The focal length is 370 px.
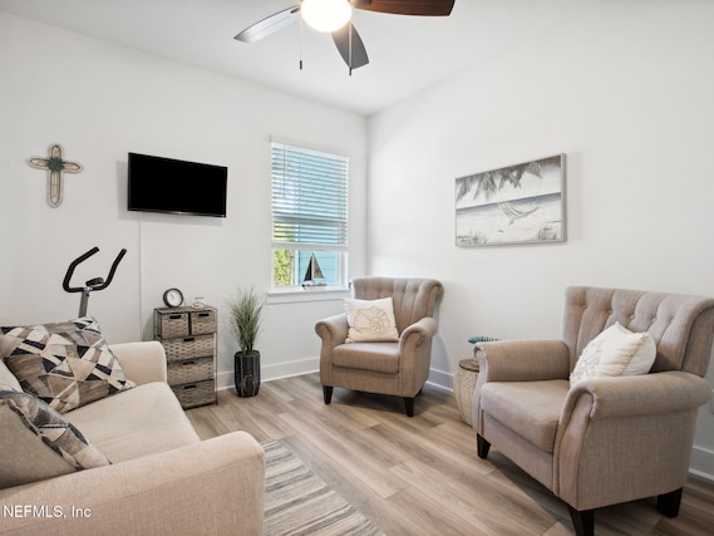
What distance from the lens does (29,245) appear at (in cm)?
251

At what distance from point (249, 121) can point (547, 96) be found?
8.32 feet

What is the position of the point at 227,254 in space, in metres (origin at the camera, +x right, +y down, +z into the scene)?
(-1.19, -0.13, 3.34)

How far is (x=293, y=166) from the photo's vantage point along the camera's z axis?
374 centimetres

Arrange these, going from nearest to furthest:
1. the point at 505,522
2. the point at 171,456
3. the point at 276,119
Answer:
1. the point at 171,456
2. the point at 505,522
3. the point at 276,119

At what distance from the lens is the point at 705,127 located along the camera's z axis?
1973 millimetres

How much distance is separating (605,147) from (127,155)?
136 inches

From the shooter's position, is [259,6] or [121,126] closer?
[259,6]

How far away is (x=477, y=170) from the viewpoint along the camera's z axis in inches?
122

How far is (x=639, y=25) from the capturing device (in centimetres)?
220

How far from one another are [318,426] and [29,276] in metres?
2.26

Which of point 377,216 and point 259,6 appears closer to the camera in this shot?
point 259,6

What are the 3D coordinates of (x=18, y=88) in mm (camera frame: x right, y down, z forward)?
(-2315, -1226, 2476)

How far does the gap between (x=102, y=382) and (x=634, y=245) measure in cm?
304

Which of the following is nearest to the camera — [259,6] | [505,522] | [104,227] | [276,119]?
[505,522]

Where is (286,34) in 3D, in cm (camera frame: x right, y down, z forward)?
(-51, -171, 267)

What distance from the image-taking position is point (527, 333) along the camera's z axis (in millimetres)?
2755

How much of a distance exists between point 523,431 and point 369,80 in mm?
3089

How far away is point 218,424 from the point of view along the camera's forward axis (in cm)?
258

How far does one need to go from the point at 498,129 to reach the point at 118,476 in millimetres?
3141

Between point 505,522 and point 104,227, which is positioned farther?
point 104,227

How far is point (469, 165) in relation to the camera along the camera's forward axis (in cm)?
316

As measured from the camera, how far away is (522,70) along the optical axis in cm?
279
